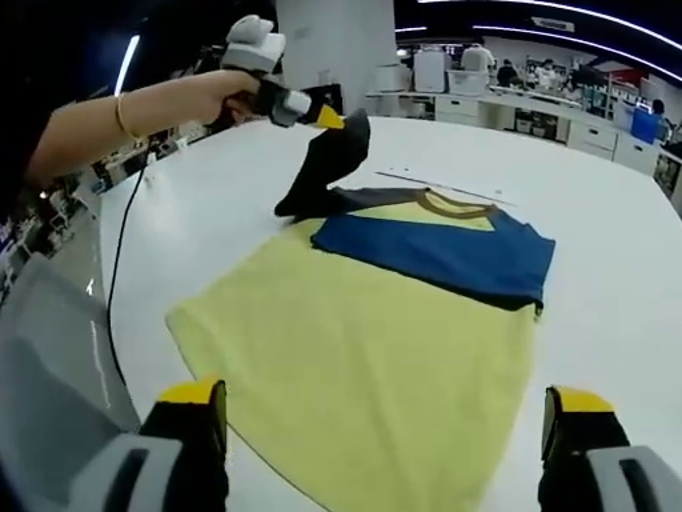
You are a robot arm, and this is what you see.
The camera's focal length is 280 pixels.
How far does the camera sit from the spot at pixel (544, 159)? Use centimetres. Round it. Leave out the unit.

58

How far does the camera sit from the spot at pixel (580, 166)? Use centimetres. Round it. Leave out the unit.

54

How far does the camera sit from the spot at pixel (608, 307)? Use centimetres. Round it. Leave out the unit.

20

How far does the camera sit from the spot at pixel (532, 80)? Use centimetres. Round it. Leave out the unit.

370

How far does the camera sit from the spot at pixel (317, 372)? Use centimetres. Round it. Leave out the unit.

23

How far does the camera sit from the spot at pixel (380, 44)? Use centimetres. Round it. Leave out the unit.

261

